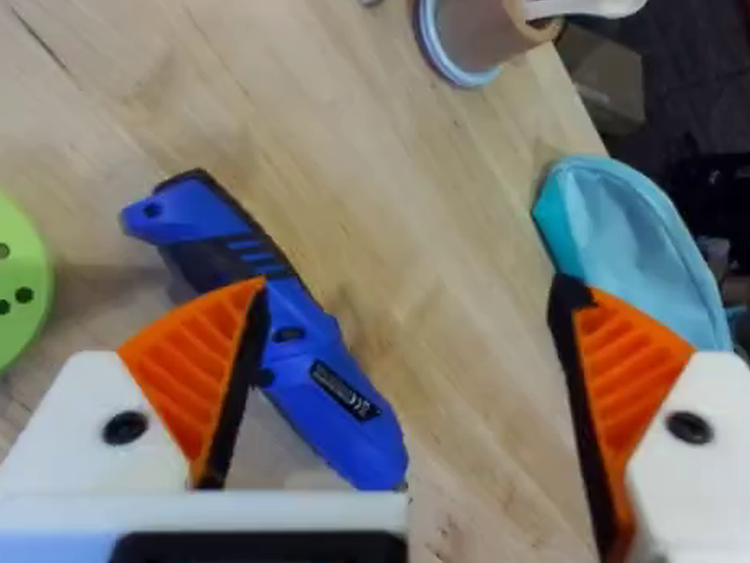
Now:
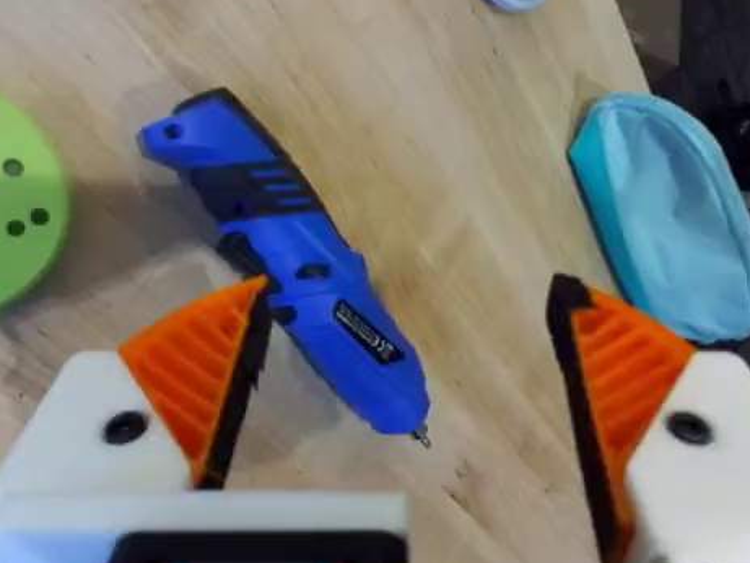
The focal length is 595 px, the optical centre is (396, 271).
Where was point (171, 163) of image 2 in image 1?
[152, 239]
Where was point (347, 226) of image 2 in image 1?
[321, 291]
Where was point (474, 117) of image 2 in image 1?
[439, 184]
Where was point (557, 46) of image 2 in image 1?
[514, 115]
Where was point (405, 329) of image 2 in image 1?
[381, 387]
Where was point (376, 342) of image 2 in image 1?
[353, 400]
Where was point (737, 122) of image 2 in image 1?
[707, 173]
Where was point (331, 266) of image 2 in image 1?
[306, 328]
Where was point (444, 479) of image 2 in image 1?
[428, 537]
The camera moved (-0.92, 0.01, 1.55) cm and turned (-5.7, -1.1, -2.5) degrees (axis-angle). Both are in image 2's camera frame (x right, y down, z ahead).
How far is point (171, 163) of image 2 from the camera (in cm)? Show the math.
Match in image 1: (152, 239)
Lens distortion: small
Without the rotation = (152, 239) rotated by (5.7, 1.1, 2.5) degrees = (166, 169)
Disparity in y = 169 - 163 = 6 px, too small to triangulate
Depth ≈ 24.1 cm
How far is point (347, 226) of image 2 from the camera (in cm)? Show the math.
Match in image 1: (321, 291)
Lens distortion: small
Without the rotation = (321, 291) rotated by (5.7, 1.1, 2.5) degrees = (333, 229)
Disparity in x = 333 - 347 = -14 px
Pixels from centre = 333 - 396 = -63 px
Depth = (focal length × move right - pixels from centre × move ahead) / disparity = (595 × (-0.92) - (-63) × 1.55) / (-14) = (-547.4 - (-97.65)) / (-14) = -449.75 / (-14) = 32.1 cm
